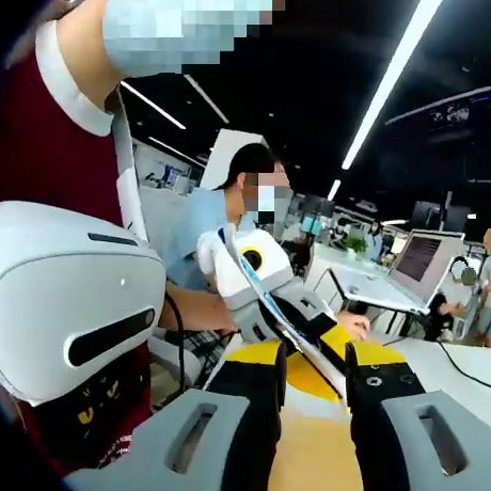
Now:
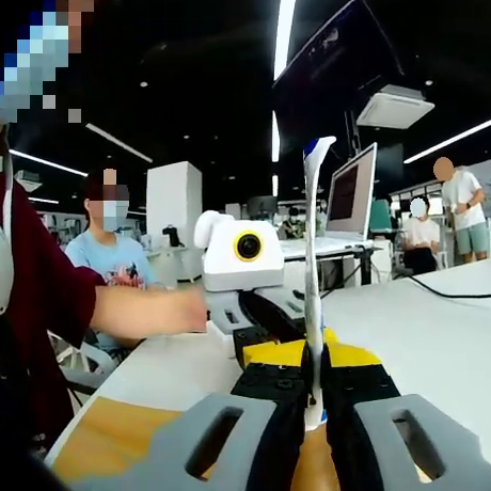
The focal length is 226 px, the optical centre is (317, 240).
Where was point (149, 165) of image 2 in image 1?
[224, 126]
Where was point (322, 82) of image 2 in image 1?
[439, 152]
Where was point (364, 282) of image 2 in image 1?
[402, 333]
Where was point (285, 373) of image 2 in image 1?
on the gripper
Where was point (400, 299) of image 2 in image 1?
[425, 357]
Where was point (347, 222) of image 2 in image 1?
[414, 283]
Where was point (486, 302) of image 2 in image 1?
[485, 387]
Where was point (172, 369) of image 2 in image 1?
hidden
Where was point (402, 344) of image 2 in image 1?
hidden
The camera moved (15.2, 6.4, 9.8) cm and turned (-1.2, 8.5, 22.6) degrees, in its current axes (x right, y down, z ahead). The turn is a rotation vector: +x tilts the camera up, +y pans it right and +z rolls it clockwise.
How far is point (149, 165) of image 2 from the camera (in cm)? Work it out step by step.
Same point in image 1: (224, 126)
Lens distortion: too large to triangulate
Depth by eye: about 369.9 cm
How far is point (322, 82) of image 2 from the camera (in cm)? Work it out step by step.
Same point in image 1: (439, 152)
Lens distortion: too large to triangulate
Depth by eye: about 57.4 cm
